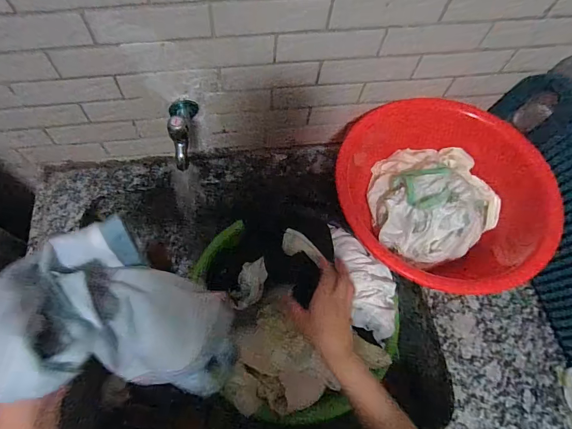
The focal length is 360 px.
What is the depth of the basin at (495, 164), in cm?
58.1
